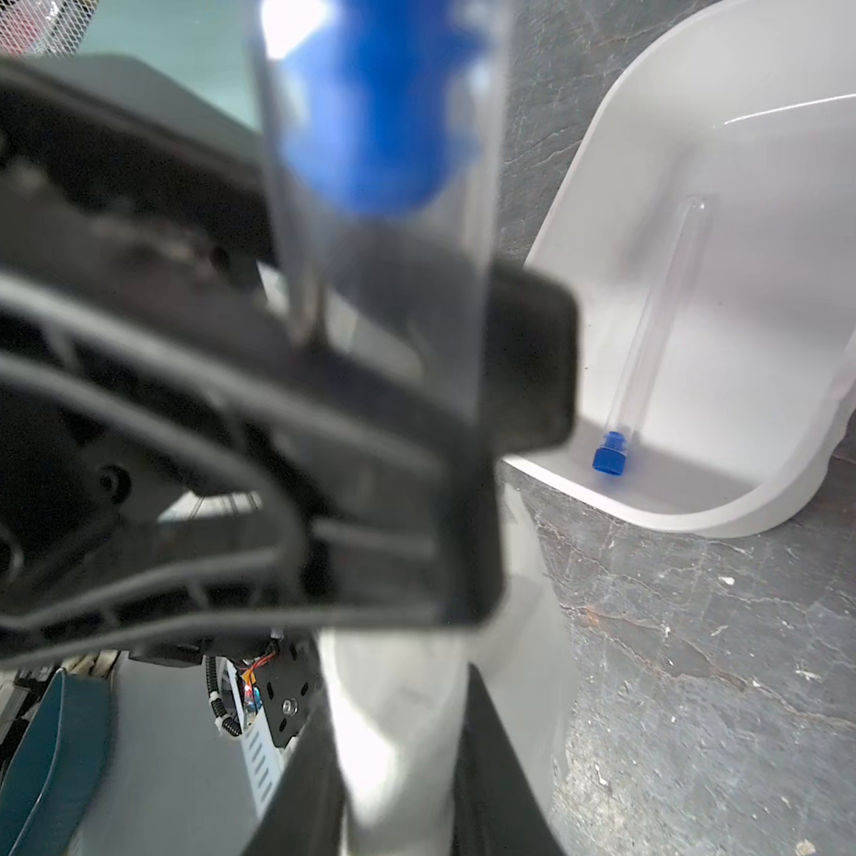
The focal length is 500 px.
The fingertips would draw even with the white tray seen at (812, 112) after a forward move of 24.2 centimetres.
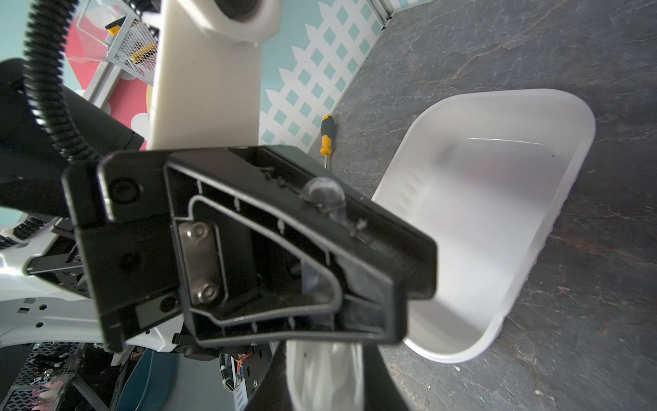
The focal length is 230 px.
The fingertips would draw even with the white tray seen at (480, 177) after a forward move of 19.6 centimetres.
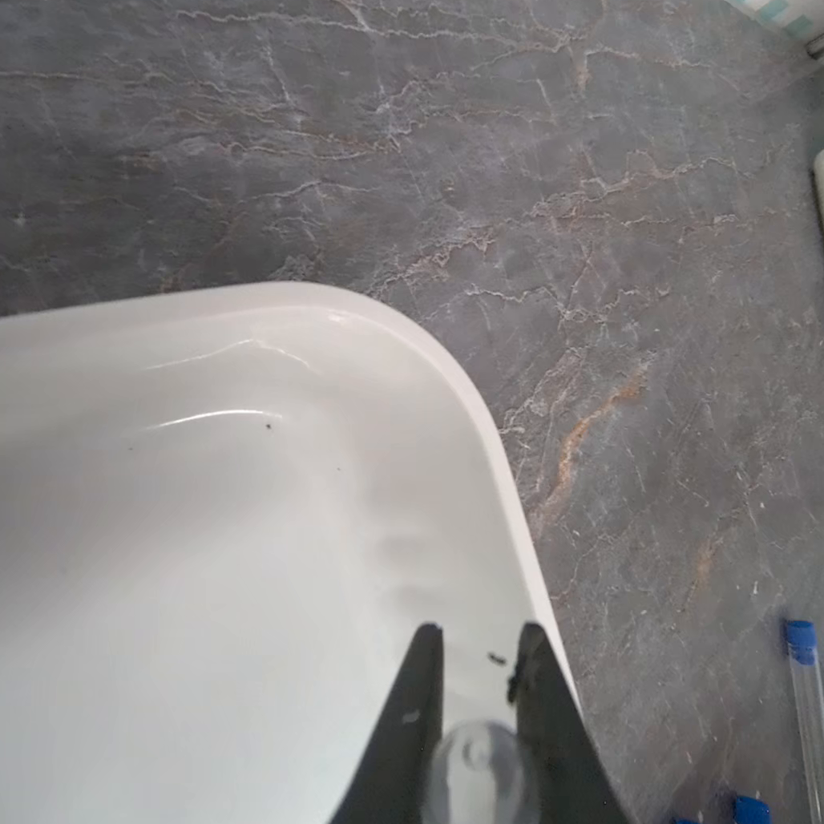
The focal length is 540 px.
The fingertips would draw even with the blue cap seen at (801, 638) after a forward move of 14.9 centimetres.
